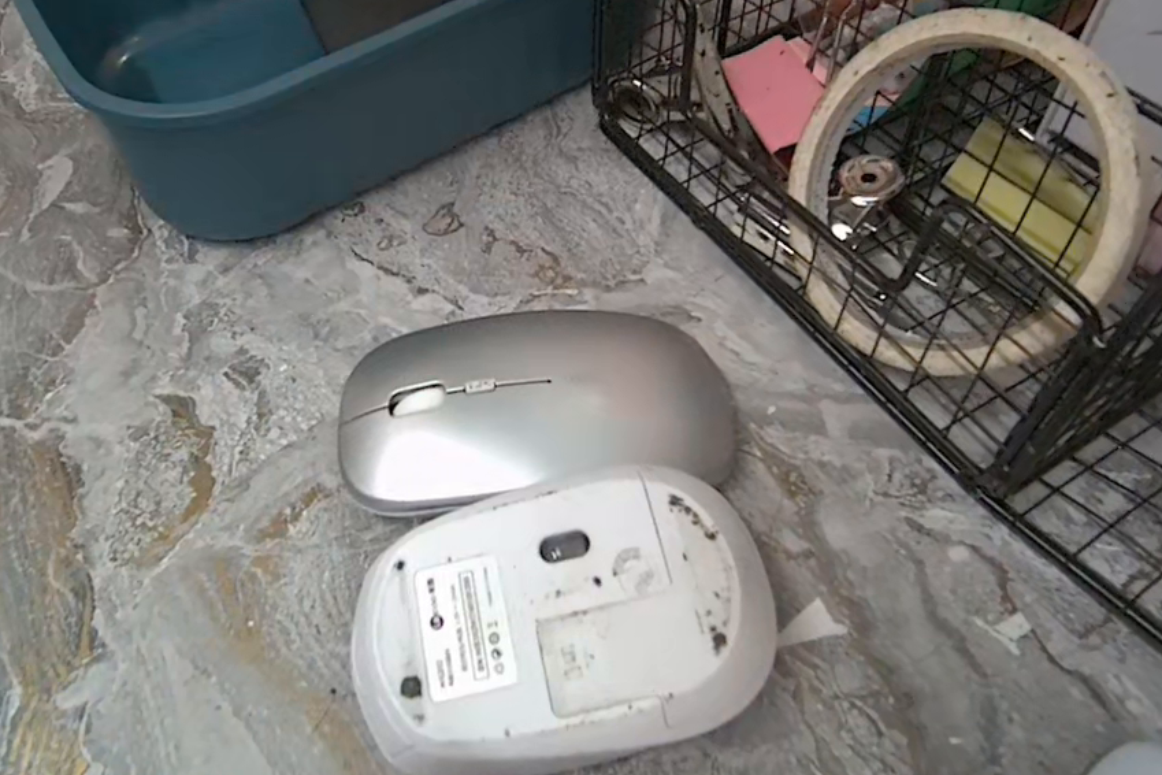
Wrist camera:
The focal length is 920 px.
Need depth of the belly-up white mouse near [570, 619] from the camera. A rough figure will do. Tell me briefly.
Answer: The camera is 8 inches from the belly-up white mouse near [570, 619].
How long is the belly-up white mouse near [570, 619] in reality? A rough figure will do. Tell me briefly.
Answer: Estimated 4 inches.
